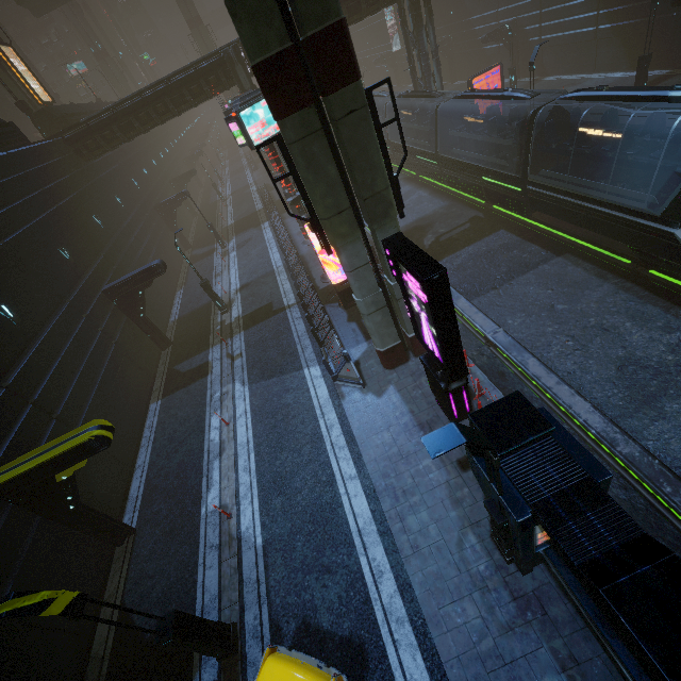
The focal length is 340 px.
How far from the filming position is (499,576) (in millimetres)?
7879

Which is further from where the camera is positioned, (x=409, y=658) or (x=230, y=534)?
(x=230, y=534)

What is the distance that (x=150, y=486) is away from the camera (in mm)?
13906

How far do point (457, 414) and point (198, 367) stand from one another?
14.3 meters

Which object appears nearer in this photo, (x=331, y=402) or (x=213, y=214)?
(x=331, y=402)

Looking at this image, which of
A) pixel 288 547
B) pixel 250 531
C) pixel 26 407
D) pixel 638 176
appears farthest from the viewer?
pixel 638 176

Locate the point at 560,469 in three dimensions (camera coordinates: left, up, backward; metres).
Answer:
(-3.75, -2.21, -5.81)

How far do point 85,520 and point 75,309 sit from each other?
9.81 m

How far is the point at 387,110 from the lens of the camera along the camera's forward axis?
27281 millimetres

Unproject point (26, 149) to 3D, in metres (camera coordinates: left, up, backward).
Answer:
(17.05, 10.36, -18.47)

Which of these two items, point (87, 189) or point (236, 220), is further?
point (236, 220)

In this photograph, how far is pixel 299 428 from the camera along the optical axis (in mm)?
13188

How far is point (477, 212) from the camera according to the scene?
21.8 meters

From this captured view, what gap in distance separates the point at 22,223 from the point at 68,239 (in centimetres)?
286

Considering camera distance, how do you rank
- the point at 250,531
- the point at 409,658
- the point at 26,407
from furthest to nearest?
1. the point at 26,407
2. the point at 250,531
3. the point at 409,658

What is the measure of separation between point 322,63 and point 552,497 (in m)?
9.62

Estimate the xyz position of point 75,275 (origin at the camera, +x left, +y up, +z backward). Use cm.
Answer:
(1379, 340, -1769)

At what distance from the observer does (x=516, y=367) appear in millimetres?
12578

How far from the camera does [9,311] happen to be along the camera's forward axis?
12.9 meters

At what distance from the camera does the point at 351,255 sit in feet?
33.8

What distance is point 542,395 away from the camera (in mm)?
11477

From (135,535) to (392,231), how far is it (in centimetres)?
1398

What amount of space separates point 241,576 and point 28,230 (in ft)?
57.8
